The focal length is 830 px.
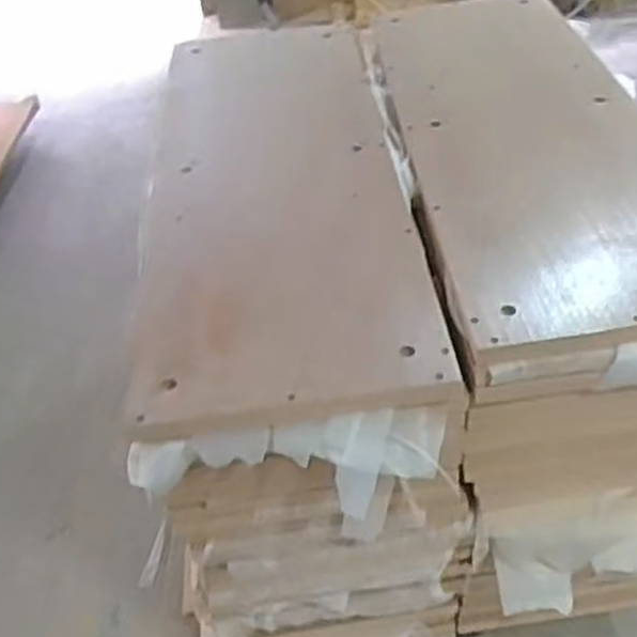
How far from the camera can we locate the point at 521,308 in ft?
3.360

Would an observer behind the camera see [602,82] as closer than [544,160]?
No

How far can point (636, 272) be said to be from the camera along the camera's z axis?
105.6cm

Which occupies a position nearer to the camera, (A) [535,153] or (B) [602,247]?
(B) [602,247]

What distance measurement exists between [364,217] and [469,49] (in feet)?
1.786

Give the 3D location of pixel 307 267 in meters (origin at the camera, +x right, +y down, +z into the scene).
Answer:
(-0.015, -0.072, 1.183)

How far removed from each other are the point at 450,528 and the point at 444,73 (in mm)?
854

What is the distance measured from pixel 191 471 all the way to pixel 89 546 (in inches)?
32.05

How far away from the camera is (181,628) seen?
160.8cm

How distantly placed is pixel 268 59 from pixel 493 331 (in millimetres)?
1008

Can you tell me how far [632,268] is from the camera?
1.062m

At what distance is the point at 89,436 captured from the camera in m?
1.883

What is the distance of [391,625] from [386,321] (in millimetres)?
570

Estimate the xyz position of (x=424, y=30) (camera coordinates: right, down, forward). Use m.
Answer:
(0.219, -0.591, 1.709)

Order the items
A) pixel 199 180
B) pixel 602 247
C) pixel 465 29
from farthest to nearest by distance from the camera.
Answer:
pixel 465 29
pixel 199 180
pixel 602 247

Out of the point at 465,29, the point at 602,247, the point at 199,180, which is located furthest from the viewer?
the point at 465,29

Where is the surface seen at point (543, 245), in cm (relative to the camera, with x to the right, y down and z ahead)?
(31.0, -10.1, 113.0)

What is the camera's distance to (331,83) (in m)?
1.652

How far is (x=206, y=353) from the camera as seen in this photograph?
1.062 m

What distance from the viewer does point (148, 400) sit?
99.5cm

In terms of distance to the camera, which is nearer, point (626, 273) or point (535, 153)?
point (626, 273)

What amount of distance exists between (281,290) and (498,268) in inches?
11.70

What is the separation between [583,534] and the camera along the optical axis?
120.0 centimetres
